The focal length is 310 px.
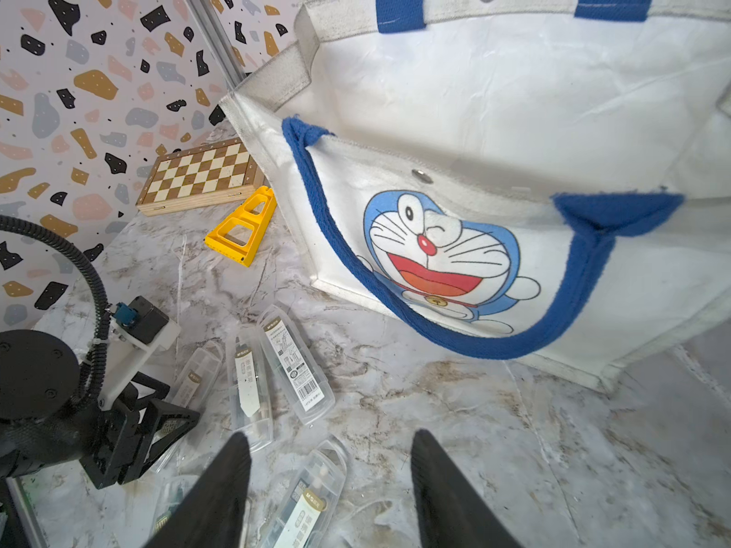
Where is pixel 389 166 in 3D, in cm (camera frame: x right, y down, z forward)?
(1.2, -5.6, 17.3)

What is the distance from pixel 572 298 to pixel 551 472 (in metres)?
0.189

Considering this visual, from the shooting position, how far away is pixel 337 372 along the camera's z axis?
0.346 m

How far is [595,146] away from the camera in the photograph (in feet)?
0.907

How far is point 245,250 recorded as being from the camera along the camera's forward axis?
1.452ft

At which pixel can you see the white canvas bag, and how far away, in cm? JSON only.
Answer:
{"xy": [516, 119], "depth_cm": 29.5}

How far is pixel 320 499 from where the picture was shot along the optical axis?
0.915ft

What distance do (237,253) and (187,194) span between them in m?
0.167

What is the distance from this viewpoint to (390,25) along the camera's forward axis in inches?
10.34

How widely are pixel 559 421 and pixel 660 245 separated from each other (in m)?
0.185

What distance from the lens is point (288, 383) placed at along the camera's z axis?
0.349 metres

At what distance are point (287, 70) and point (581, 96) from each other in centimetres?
22.6

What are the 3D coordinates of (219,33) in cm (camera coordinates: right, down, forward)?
(-31.0, -47.2, 61.1)

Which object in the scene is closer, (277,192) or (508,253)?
(508,253)

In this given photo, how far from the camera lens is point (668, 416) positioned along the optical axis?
28.3 centimetres

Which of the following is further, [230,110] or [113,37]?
[113,37]

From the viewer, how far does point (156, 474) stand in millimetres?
323

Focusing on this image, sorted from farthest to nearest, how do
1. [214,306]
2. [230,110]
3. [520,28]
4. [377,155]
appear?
1. [214,306]
2. [520,28]
3. [230,110]
4. [377,155]
